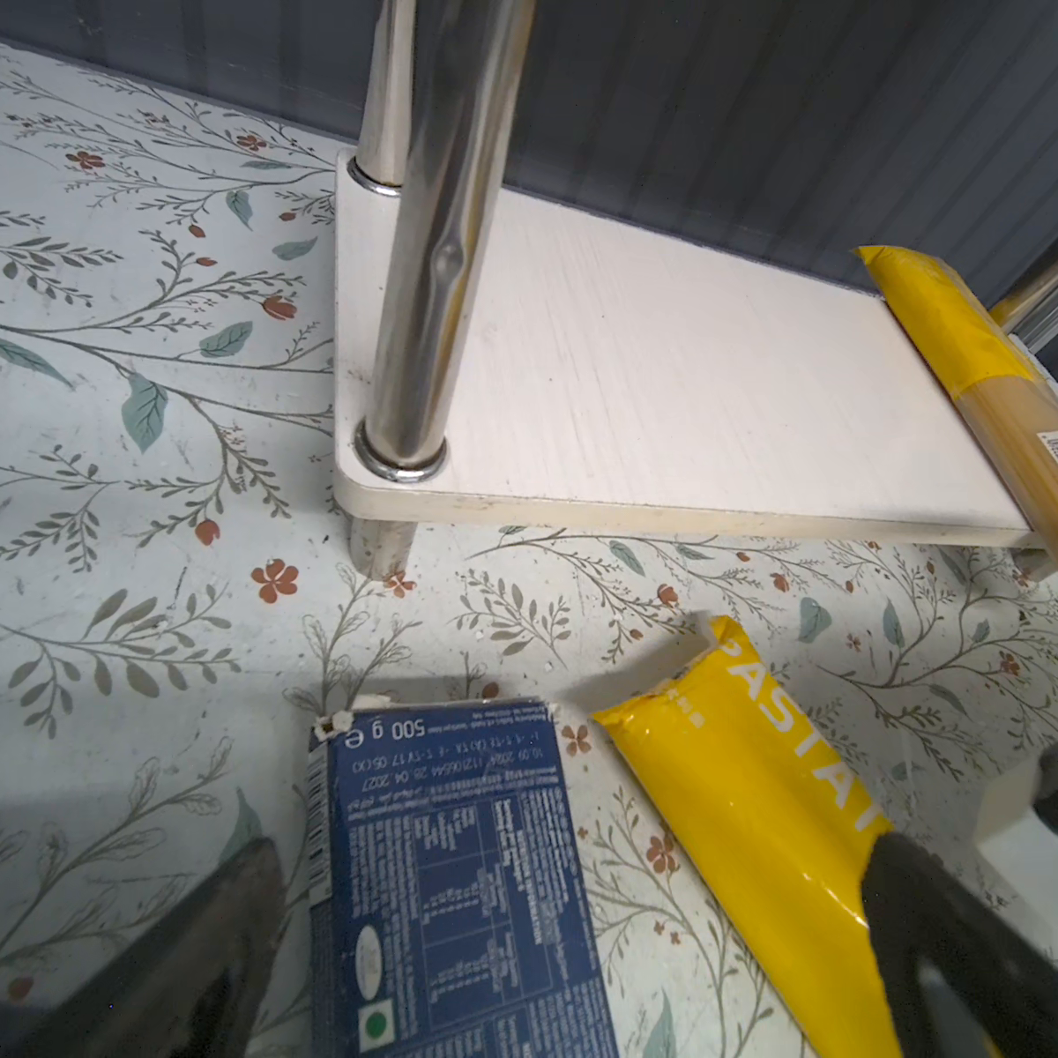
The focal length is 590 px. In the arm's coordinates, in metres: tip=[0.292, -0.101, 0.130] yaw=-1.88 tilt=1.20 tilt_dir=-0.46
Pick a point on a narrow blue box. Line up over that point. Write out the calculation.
Narrow blue box: pixel (461, 881)
Where the gripper would land: (459, 941)
Error right in the picture: about -0.001 m
Error up in the picture: about 0.013 m
Picture right, in the arm's axes = (cos(yaw), sin(yaw)) = (cos(-1.88), sin(-1.88)) = (-0.304, -0.953)
Picture up, in the arm's axes = (-sin(yaw), cos(yaw)) = (0.953, -0.304)
Move = error right * picture right + error up * picture up = -0.001 * (-0.304, -0.953) + 0.013 * (0.953, -0.304) = (0.013, -0.003) m
Target = tip + move = (0.292, -0.101) + (0.013, -0.003) = (0.305, -0.104) m
Length of the move = sqrt(0.013^2 + (-0.003)^2) = 0.013 m
Lined up already (within 0.02 m)? 0.013 < 0.02, so yes
